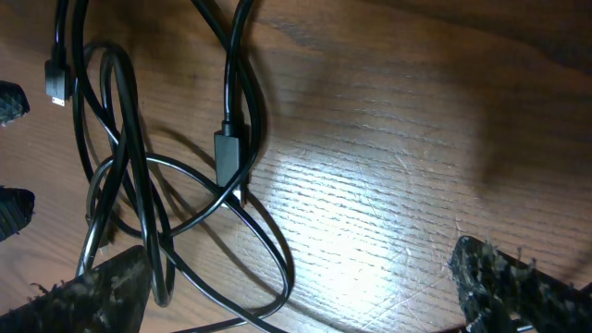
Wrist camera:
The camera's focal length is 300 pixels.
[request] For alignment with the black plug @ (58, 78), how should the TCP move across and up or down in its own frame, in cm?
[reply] left by 12.8 / up by 4.7
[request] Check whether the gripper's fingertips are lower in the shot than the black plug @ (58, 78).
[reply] yes
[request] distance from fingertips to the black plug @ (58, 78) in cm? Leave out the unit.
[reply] 16.5
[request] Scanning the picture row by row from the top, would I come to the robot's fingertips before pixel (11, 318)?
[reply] yes
